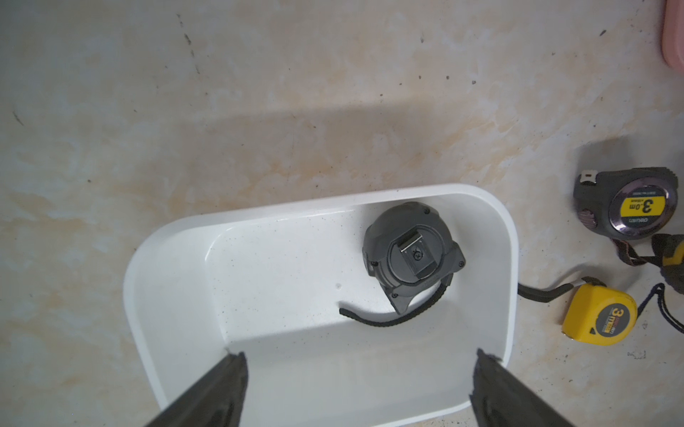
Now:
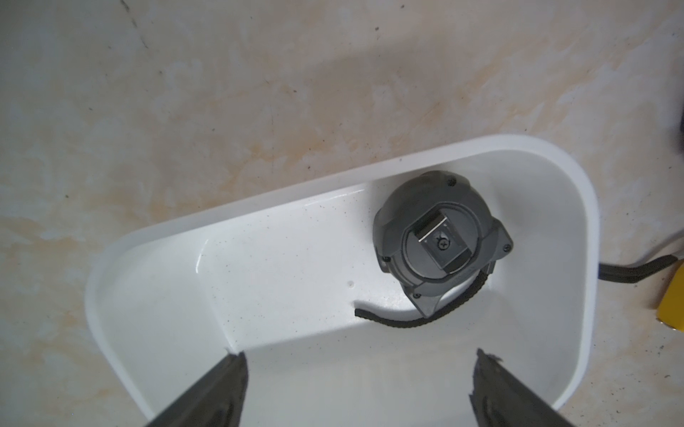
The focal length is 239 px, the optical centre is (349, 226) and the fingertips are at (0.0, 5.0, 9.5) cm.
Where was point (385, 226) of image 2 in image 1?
[376, 238]
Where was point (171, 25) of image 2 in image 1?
[223, 61]
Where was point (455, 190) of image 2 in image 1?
[429, 217]
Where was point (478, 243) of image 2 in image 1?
[442, 258]
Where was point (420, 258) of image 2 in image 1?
[400, 265]
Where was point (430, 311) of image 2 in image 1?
[403, 310]
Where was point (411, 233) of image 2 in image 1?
[395, 245]
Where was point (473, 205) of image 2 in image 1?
[440, 229]
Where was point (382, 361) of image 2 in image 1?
[359, 357]
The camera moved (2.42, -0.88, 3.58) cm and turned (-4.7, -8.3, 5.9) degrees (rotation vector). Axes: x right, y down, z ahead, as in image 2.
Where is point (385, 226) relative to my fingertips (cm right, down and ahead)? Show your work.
Same point in image 1: (376, 238)
Lens distortion: small
Without the rotation = (376, 238) rotated by (4.7, 8.3, -5.9) degrees = (412, 214)
Disparity in x = 412 - 385 = 27 px
Pixels from centre = 412 - 349 = 63 px
Depth = (focal length · move right - pixels from centre · move ahead) / disparity = (239 · 2.42 - 63 · 3.58) / 27 = (578.38 - 225.54) / 27 = 352.84 / 27 = 13.1 cm
Right of the camera = (x - centre x) · depth / focal length = (385 - 349) · 13.1 / 239 = 2.0 cm
Down from the camera = (y - centre y) · depth / focal length = (226 - 226) · 13.1 / 239 = 0.0 cm
From the fingertips = (right, down, depth) - fingertips = (2.0, 0.0, 13.1) - (0.0, 5.0, 9.5) = (2.0, -5.0, 3.6) cm
Between the fingers? no
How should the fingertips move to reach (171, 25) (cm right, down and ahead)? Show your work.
Same point in image 1: (223, 61)
Lens distortion: small
Without the rotation = (223, 61) rotated by (4.7, 8.3, -5.9) degrees = (242, 56)
Disparity in x = 242 - 171 = 71 px
Pixels from centre = 242 - 349 = -107 px
Depth = (focal length · move right - pixels from centre · move ahead) / disparity = (239 · 2.42 - (-107) · 3.58) / 71 = (578.38 - (-383.06)) / 71 = 961.44 / 71 = 13.5 cm
Right of the camera ≈ -10.1 cm
Down from the camera ≈ -10.6 cm
From the fingertips = (right, down, depth) - fingertips = (-10.1, -10.6, 13.5) - (0.0, 5.0, 9.5) = (-10.1, -15.6, 4.0) cm
Between the fingers? no
